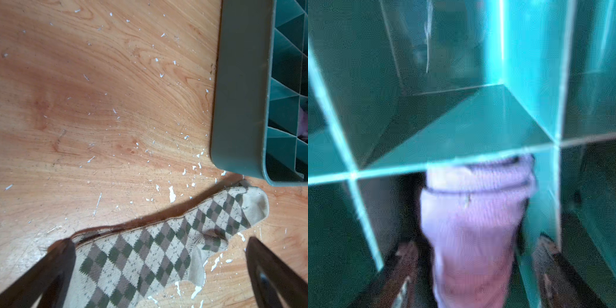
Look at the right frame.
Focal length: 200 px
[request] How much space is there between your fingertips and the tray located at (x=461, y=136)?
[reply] 5.5 centimetres
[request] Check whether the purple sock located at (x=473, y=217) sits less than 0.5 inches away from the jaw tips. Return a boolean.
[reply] false
